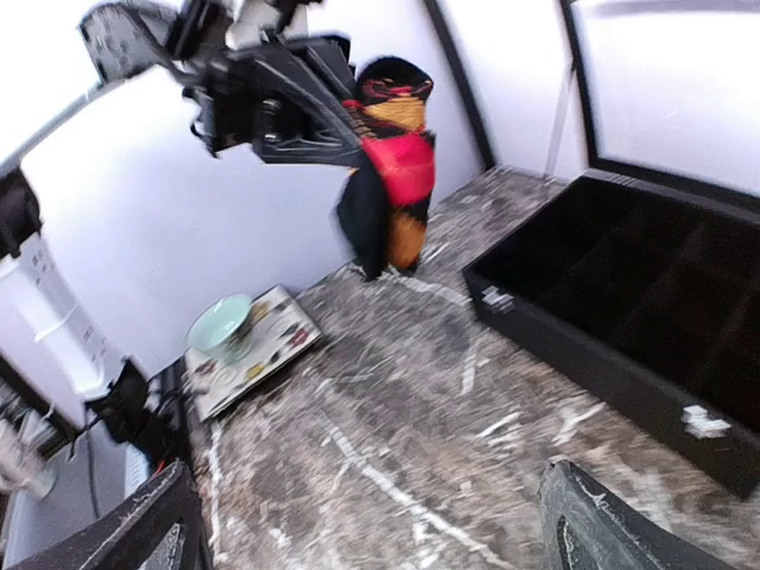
the black box at (x=626, y=284) L/R:
right
